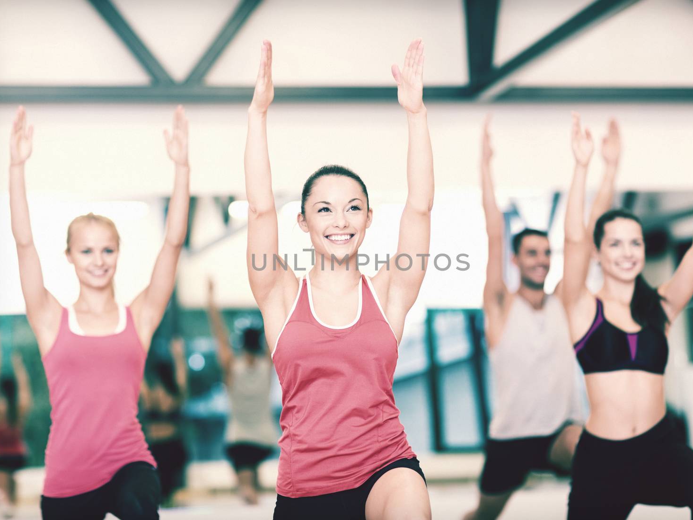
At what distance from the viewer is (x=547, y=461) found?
14.8 ft

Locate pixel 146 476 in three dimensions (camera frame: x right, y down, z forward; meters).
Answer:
(-0.84, 0.91, 3.21)

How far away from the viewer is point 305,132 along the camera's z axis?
4778 millimetres

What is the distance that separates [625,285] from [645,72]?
194 cm

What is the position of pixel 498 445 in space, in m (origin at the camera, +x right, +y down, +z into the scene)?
(0.91, 1.11, 4.54)

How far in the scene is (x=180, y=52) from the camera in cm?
480

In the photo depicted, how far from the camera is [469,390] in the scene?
463 centimetres

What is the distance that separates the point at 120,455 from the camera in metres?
3.32

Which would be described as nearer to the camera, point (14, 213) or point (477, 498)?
point (14, 213)

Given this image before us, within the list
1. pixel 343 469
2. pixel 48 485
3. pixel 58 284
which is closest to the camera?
pixel 343 469

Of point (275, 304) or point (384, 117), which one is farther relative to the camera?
point (384, 117)

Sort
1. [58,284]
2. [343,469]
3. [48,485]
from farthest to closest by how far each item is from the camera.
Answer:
[58,284] > [48,485] > [343,469]

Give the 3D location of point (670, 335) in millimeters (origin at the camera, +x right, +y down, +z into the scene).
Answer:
(2056, 480, 4799)

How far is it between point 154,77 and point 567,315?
9.13 ft

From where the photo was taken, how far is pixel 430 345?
466 cm

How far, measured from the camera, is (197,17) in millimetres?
4817

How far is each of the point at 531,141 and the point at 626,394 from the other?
1934mm

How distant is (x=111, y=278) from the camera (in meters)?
3.62

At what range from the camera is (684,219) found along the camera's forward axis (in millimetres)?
4762

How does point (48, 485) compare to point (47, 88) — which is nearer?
point (48, 485)

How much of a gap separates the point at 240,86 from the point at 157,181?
30.5 inches

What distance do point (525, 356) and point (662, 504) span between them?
4.05 ft

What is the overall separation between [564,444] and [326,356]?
7.88 feet
